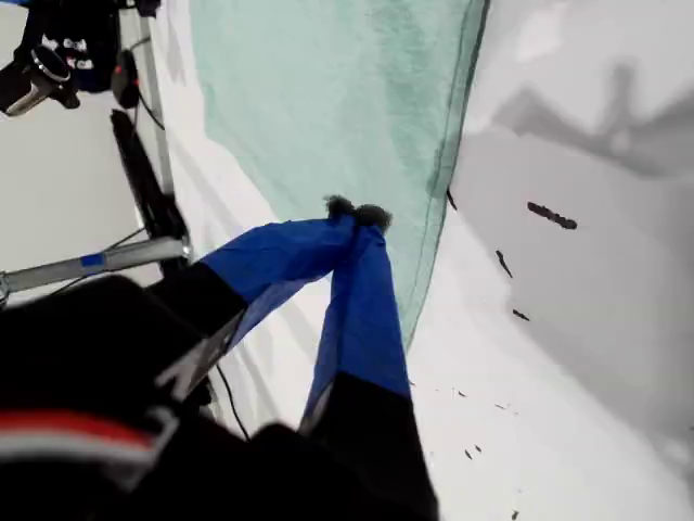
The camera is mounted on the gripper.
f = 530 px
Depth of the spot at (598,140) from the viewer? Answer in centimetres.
It's about 11.5 cm away.
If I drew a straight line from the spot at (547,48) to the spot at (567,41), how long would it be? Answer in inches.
approx 0.2 in
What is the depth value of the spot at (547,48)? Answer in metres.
Looks like 0.120 m.
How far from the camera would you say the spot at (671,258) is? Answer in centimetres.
Maybe 10.9 cm.
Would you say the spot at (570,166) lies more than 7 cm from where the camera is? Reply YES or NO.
YES
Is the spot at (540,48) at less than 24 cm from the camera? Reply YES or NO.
YES
